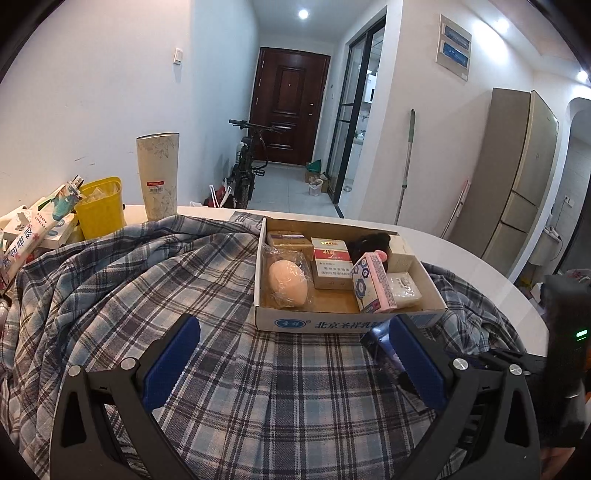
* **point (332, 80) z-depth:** 111.6 in
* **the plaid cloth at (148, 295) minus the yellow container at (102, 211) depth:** -1.5 in
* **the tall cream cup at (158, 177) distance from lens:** 12.9 in
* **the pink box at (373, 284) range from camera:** 9.3 in
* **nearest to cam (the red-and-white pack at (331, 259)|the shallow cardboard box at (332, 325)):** the shallow cardboard box
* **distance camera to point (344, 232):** 14.6 in
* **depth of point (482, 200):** 51.4 in
